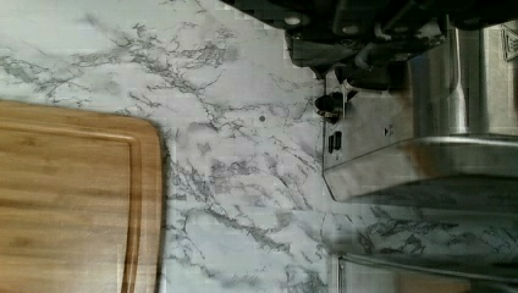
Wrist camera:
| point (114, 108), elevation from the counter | 0.0 centimeters |
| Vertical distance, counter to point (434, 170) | 16.0 centimeters |
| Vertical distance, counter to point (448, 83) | 17.5 centimeters |
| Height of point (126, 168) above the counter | 1.9 centimeters |
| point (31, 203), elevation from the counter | 1.8 centimeters |
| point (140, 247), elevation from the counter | 1.8 centimeters |
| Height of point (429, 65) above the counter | 17.1 centimeters |
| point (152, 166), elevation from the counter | 2.0 centimeters |
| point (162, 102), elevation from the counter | 0.0 centimeters |
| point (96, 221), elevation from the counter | 1.8 centimeters |
